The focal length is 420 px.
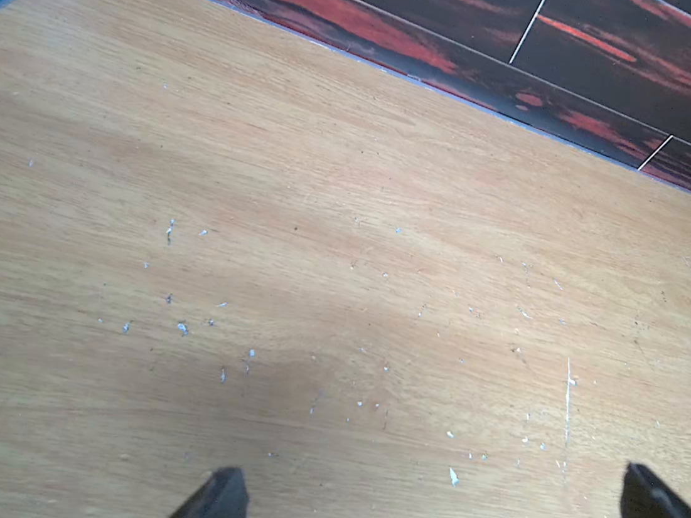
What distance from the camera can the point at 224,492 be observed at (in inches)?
3.62

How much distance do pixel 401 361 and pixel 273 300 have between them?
85 mm

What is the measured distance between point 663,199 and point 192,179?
493 mm

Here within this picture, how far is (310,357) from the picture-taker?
25.1 cm

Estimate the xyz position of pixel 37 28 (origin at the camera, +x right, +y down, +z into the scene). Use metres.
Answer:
(-0.226, -0.163, 0.363)

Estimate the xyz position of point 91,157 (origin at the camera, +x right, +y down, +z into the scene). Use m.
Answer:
(-0.156, -0.061, 0.301)

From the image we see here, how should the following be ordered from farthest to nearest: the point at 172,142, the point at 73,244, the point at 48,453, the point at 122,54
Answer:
the point at 122,54, the point at 172,142, the point at 73,244, the point at 48,453

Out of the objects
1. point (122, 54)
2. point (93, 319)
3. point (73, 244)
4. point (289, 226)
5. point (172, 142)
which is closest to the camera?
point (93, 319)

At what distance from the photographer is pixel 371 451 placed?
0.228 meters

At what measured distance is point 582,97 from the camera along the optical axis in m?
0.432

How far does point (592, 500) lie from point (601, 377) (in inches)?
3.32

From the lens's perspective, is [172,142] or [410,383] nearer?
[410,383]

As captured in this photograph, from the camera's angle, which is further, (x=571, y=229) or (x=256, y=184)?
(x=571, y=229)

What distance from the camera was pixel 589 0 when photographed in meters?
0.361

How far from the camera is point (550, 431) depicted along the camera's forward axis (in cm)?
25.3

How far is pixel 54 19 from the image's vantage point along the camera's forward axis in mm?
373

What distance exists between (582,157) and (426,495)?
388 millimetres

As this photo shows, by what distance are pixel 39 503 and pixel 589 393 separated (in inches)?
11.81

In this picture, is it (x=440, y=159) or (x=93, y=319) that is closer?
(x=93, y=319)

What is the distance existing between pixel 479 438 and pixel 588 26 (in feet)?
1.248

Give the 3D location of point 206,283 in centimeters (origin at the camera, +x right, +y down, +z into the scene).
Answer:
(-7.7, 1.3, 26.6)

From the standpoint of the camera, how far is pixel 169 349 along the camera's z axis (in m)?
0.240

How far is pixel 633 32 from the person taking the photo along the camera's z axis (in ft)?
1.218
